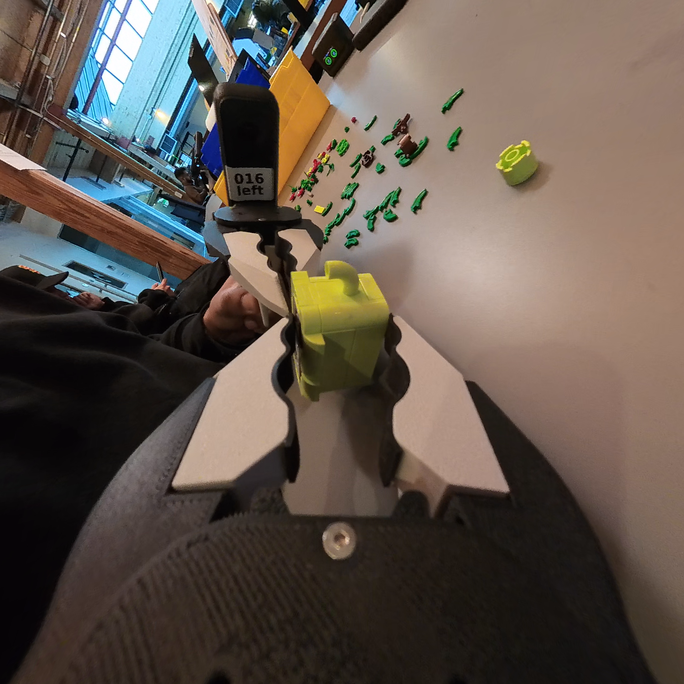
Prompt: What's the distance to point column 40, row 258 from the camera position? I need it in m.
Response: Approx. 4.011m.

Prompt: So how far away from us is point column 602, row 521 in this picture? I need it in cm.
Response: Approx. 8.5cm.

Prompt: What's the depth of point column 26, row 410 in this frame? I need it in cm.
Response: Approx. 19.8cm.

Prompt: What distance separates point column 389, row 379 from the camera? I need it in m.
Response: Approx. 0.112m.

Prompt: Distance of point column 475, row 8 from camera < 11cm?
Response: No.

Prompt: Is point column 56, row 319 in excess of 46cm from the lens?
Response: No.

